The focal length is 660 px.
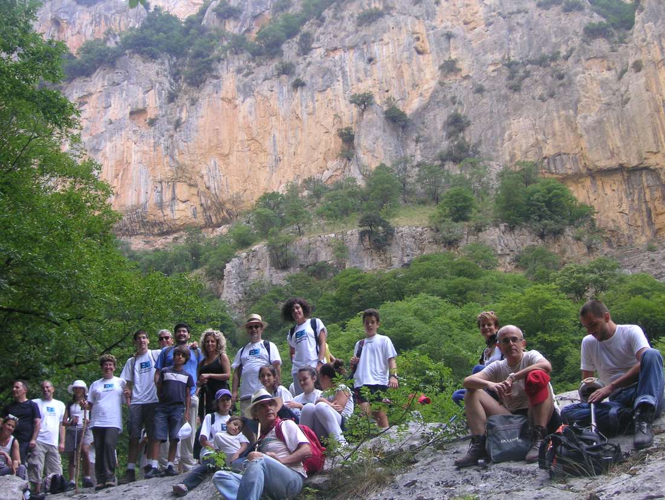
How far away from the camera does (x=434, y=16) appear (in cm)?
6012

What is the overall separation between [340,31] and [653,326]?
4502cm

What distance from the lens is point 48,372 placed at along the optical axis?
831 cm

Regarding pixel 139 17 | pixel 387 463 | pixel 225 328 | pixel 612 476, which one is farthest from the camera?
pixel 139 17

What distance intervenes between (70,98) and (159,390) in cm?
6253

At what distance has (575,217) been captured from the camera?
4203 centimetres

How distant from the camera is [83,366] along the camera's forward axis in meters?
9.88

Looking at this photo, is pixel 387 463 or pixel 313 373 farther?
pixel 313 373

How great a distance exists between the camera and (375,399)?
233 inches

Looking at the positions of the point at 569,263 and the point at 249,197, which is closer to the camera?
the point at 569,263

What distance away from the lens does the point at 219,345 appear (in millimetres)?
6902

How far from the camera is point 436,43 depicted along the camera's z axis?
58.3 m

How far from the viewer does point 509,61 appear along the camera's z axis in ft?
180

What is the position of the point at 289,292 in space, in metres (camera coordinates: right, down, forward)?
(-2.52, 2.49, 38.34)

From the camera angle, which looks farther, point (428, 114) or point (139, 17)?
point (139, 17)

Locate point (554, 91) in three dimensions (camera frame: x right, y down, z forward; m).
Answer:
(16.93, -12.05, 50.12)

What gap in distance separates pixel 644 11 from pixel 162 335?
50868mm

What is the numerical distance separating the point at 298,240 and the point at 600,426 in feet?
133

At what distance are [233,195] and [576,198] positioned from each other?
2866cm

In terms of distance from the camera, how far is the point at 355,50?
58.9 m

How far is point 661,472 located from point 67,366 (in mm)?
8386

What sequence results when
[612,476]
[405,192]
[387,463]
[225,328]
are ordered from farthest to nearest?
[405,192] → [225,328] → [387,463] → [612,476]

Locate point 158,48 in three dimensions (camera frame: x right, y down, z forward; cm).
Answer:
(-1770, -2046, 6675)
